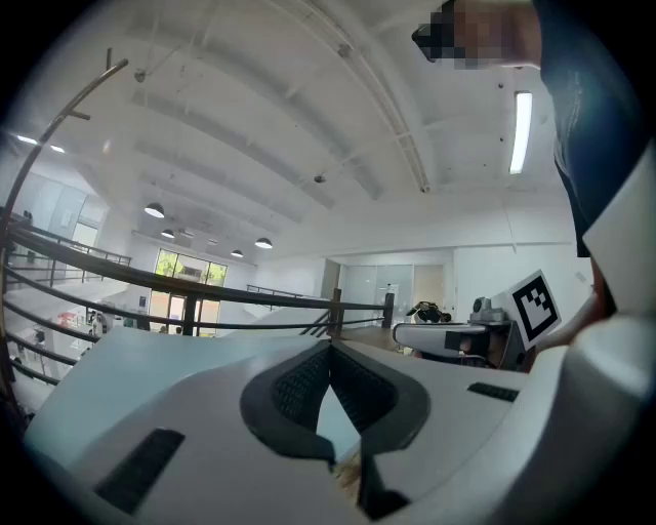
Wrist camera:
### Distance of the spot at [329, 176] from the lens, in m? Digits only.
3.27

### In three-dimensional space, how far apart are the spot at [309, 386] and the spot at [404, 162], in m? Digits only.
3.45

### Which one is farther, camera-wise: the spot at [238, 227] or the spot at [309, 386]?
spot at [238, 227]

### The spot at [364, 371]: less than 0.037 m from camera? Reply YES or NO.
NO

